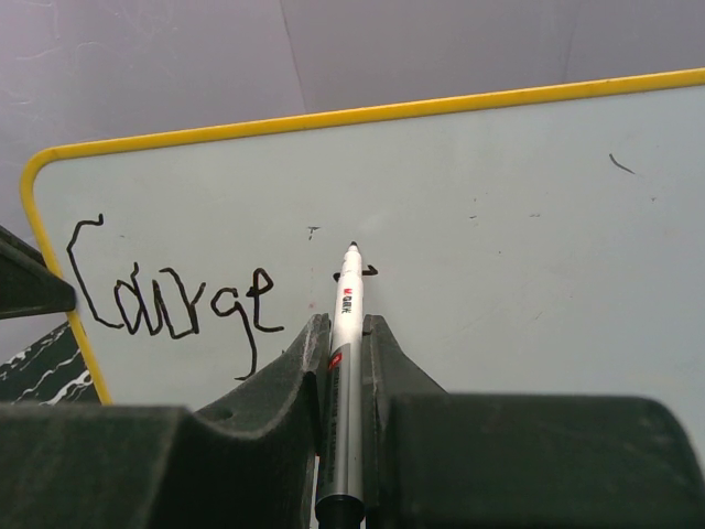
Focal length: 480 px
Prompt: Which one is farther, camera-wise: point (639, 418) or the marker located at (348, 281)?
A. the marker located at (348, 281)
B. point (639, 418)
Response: A. the marker located at (348, 281)

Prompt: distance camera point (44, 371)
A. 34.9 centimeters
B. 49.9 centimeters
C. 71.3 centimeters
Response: B. 49.9 centimeters

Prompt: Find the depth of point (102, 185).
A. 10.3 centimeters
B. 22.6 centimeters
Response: B. 22.6 centimeters

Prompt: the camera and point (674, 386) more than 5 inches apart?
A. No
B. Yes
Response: B. Yes

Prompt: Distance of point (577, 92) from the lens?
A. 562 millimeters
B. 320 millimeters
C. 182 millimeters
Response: C. 182 millimeters

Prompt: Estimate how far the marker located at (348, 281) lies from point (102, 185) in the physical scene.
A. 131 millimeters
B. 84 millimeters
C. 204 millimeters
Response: A. 131 millimeters

